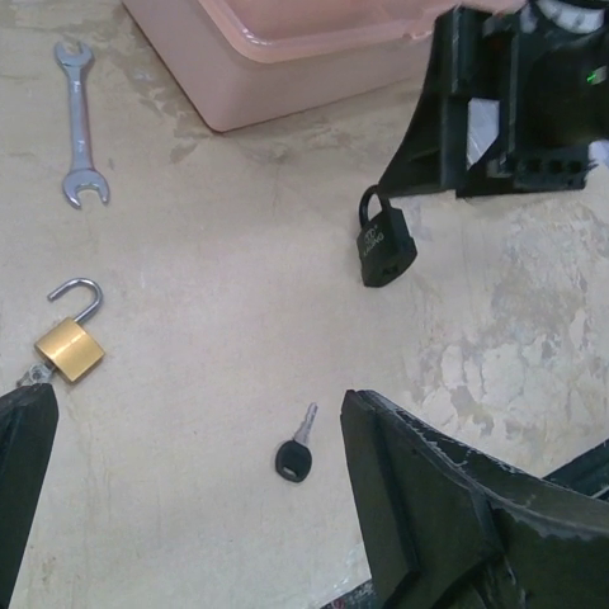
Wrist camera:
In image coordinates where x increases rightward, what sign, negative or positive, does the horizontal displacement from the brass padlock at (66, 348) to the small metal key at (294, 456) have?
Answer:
Positive.
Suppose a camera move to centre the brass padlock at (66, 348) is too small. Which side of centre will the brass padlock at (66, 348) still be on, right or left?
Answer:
Left.
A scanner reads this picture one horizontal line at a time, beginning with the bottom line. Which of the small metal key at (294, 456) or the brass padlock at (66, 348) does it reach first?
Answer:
The small metal key.
